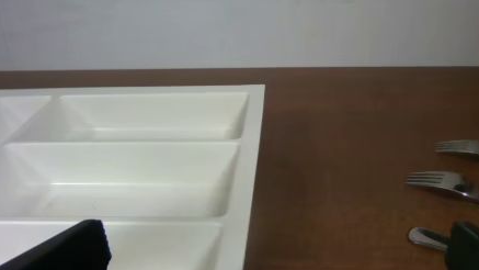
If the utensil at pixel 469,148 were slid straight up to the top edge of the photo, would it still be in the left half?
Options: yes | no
no
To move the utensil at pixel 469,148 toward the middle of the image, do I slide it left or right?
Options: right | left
left
